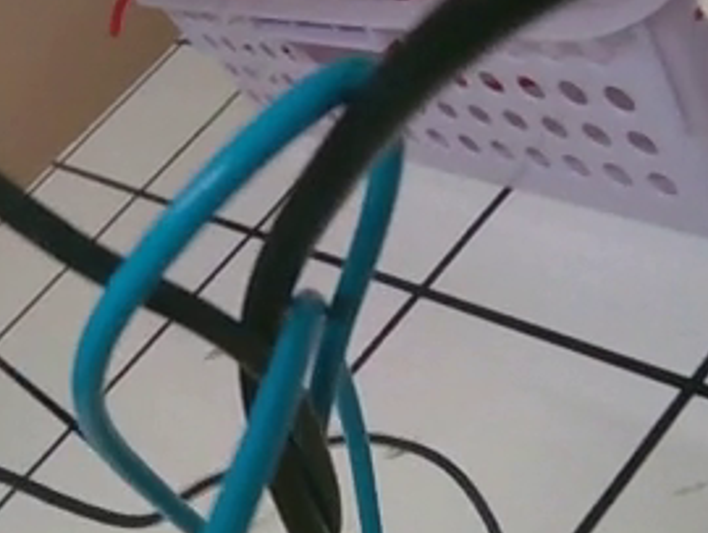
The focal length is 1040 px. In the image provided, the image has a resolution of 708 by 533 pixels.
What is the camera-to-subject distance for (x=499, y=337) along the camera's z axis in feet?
0.971

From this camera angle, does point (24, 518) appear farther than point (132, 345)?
No

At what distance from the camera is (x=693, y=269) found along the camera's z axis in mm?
277

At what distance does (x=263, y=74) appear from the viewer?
40.3cm

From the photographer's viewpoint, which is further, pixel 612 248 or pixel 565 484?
pixel 612 248

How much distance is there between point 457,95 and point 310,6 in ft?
0.168

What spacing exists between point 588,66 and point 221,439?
159 mm

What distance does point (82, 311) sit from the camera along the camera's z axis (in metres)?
0.430

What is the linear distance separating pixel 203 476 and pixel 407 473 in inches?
2.93

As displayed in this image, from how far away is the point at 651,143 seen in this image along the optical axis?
262mm

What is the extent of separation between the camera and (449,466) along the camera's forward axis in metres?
0.271

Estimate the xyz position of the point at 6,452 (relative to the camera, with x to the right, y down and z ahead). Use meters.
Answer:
(-0.132, 0.071, 0.385)

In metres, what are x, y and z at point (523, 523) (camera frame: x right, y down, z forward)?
(0.040, 0.062, 0.247)

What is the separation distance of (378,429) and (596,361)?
2.52 inches

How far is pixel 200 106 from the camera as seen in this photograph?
0.514 m

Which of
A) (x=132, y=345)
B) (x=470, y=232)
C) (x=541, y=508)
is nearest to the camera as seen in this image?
(x=541, y=508)

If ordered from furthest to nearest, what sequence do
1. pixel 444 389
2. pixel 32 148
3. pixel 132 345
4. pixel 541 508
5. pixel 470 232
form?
pixel 32 148 → pixel 132 345 → pixel 470 232 → pixel 444 389 → pixel 541 508

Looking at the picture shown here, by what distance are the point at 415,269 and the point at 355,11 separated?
8.6 cm

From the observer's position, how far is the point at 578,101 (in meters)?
0.266

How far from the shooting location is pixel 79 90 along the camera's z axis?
64.0cm

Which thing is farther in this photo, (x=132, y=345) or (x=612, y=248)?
(x=132, y=345)

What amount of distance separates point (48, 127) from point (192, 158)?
0.641 feet

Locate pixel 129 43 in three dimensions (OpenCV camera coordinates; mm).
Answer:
(-142, -140, 656)
